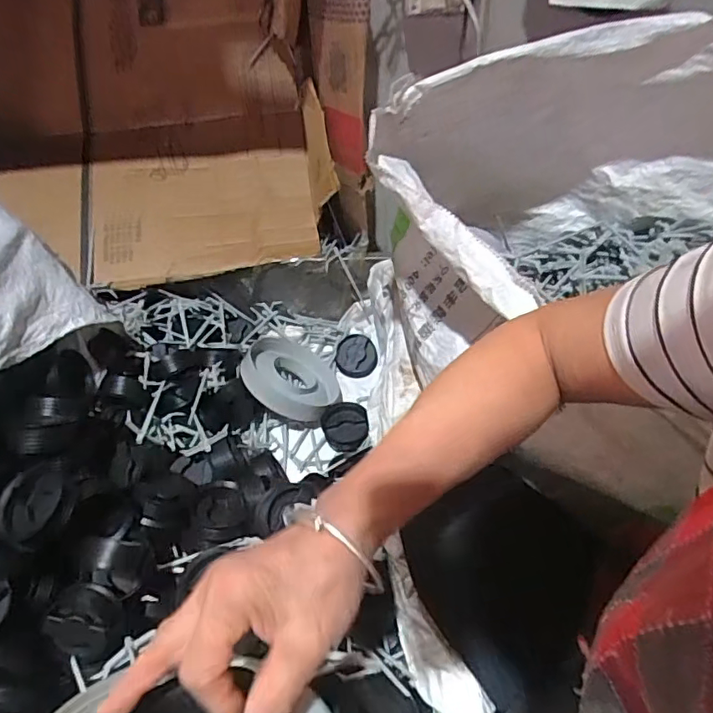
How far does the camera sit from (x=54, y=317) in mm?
714

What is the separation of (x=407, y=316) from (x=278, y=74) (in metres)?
0.713

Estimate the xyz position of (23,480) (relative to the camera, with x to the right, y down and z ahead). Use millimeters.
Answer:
(-352, 132, 572)

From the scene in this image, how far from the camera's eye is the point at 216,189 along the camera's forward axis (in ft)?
3.394

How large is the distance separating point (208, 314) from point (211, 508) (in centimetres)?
39.2

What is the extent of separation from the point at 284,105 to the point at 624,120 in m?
0.723

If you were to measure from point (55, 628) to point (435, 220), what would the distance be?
0.561 m

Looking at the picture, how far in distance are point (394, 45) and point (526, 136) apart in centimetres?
33.3

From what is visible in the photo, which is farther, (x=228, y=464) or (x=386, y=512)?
(x=228, y=464)

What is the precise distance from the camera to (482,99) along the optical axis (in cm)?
58.9

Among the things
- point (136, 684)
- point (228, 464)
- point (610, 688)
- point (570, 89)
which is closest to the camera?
point (610, 688)

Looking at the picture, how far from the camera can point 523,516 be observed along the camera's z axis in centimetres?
49.9

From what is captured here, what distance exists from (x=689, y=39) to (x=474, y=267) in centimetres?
33.8

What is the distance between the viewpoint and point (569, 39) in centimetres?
53.9

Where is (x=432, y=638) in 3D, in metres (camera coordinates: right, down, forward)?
(0.068, 0.254, 0.486)

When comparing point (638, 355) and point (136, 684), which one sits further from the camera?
point (638, 355)

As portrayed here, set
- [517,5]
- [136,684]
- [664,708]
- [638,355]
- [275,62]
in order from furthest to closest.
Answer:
[275,62] > [517,5] > [638,355] > [136,684] > [664,708]

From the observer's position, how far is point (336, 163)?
92.0 centimetres

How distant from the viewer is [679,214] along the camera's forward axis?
69.9cm

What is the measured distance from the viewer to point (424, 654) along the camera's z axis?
0.491m

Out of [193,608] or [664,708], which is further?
[193,608]

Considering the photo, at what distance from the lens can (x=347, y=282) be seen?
3.237 feet

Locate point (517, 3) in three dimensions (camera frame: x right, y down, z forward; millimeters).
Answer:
(227, -496, 761)
